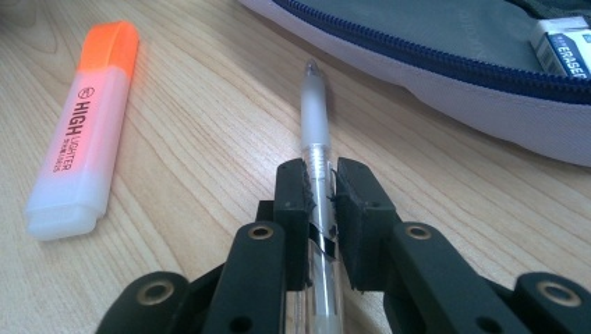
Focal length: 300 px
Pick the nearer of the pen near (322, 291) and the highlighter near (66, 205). The pen
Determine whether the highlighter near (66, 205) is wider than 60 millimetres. No
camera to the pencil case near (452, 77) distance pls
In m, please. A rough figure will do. 0.10 metres
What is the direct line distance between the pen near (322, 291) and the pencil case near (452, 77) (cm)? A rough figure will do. 8 centimetres
